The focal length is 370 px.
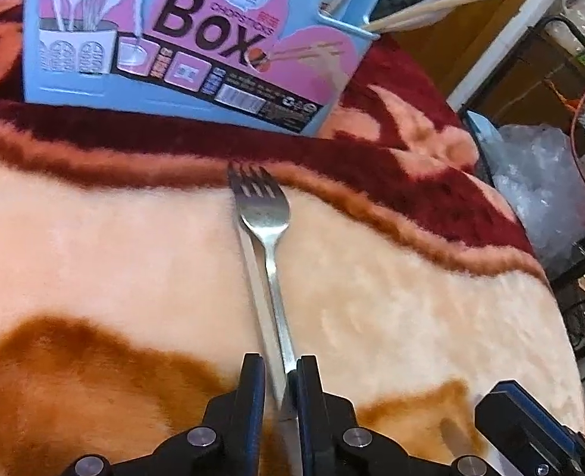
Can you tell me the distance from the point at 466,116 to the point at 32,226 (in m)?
0.640

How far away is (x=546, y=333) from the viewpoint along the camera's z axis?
0.217 meters

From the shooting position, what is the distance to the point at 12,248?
0.110 meters

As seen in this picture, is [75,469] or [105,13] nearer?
[75,469]

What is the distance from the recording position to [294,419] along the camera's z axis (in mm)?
117

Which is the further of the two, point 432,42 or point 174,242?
point 432,42

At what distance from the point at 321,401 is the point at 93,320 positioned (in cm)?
8.1

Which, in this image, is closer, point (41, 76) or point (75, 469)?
point (75, 469)

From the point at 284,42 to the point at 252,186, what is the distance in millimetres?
76

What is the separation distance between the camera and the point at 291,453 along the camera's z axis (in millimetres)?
112

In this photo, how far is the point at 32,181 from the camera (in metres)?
0.128

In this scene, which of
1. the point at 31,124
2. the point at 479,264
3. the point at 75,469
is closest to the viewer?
the point at 75,469

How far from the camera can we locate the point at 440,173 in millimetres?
264

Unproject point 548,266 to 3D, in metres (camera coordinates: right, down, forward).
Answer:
(0.334, 0.029, 0.393)

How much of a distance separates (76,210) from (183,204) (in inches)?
1.82

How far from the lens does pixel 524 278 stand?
0.239m

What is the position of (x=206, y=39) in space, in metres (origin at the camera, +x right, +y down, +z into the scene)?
(-0.040, -0.097, 0.155)

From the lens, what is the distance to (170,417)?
0.104 metres

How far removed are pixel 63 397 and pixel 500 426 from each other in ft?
0.519

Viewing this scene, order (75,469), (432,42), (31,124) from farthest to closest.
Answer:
(432,42) > (31,124) > (75,469)

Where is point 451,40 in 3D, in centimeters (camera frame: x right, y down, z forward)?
(61.8, -78.2, 119.4)

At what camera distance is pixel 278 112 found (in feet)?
0.668

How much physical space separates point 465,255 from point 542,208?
262 millimetres
